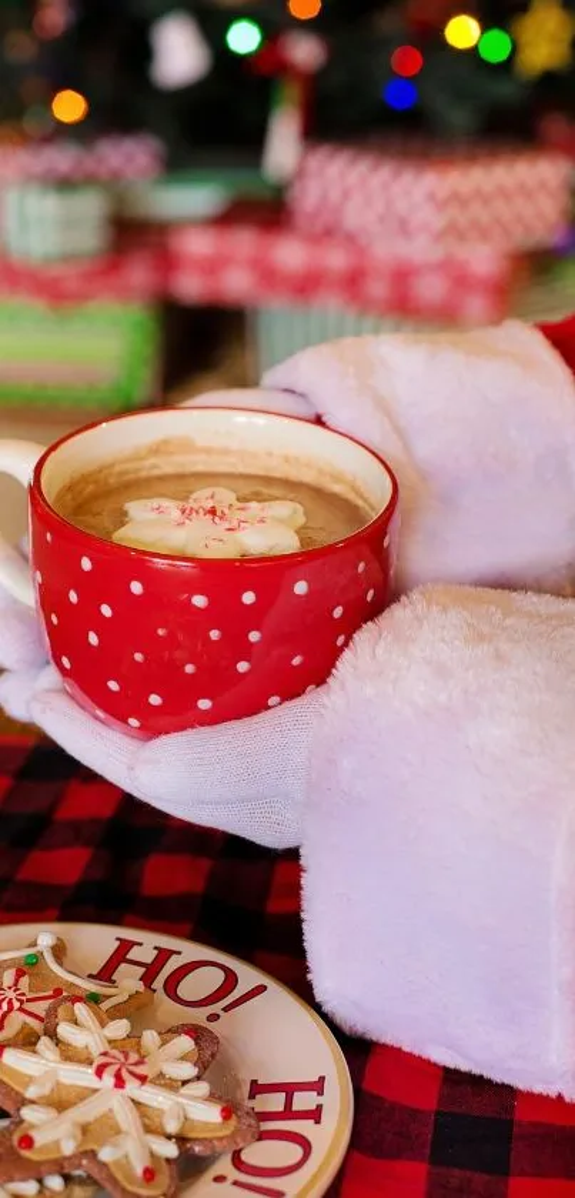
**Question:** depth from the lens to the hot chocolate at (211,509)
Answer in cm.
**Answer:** 59.1 cm

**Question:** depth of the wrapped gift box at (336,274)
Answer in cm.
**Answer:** 171.4 cm

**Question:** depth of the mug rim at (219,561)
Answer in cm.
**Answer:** 52.6 cm

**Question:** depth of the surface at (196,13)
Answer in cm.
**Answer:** 172.2 cm

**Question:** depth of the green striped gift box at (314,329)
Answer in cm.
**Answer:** 182.4 cm

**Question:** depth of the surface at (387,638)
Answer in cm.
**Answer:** 54.4 cm

